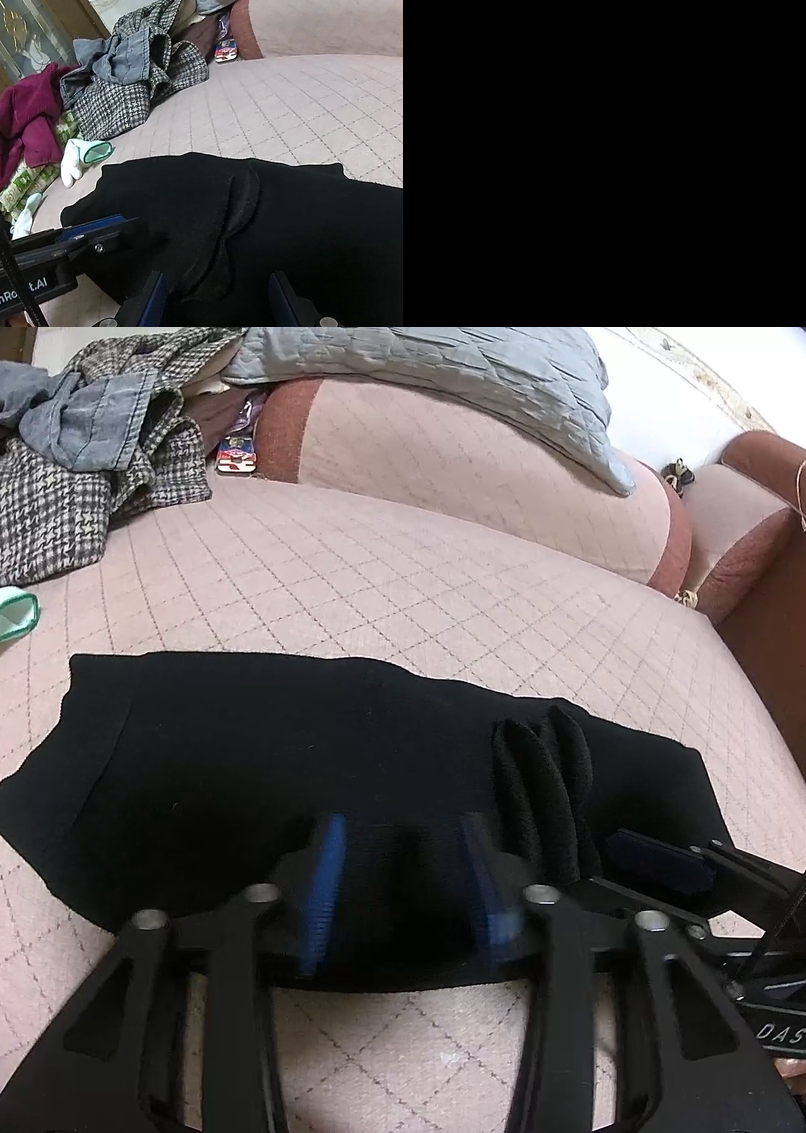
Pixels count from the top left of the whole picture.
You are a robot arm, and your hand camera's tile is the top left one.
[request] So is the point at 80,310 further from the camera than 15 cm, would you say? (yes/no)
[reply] yes
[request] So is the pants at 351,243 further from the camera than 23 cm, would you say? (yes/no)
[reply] no
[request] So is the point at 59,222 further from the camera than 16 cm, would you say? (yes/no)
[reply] yes
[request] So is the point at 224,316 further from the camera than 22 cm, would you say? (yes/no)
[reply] no
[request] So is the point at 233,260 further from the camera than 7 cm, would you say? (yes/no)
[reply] yes
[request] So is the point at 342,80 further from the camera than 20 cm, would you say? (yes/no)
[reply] yes
